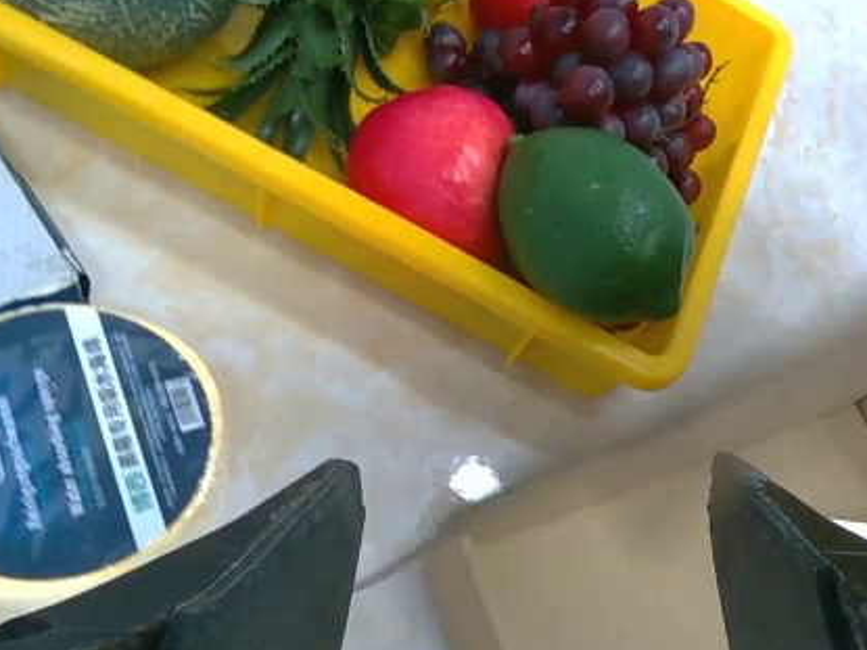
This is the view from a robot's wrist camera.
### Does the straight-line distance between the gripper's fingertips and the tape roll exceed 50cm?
Nope.

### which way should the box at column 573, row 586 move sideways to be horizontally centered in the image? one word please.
Left.

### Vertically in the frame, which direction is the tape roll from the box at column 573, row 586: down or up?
Up.

